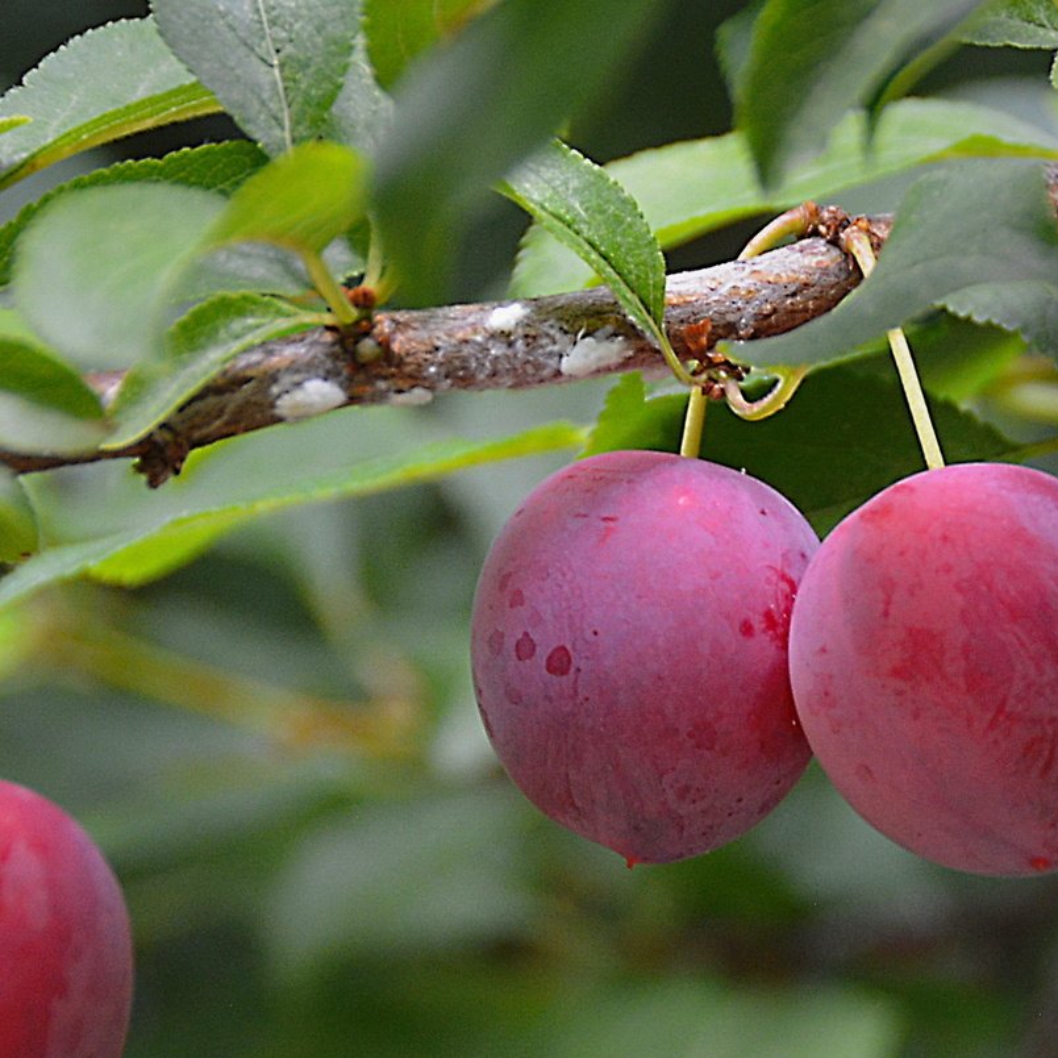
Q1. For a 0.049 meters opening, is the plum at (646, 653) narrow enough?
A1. yes

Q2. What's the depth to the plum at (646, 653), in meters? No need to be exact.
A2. 0.19 meters

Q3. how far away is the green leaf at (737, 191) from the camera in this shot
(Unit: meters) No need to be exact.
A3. 0.24 meters

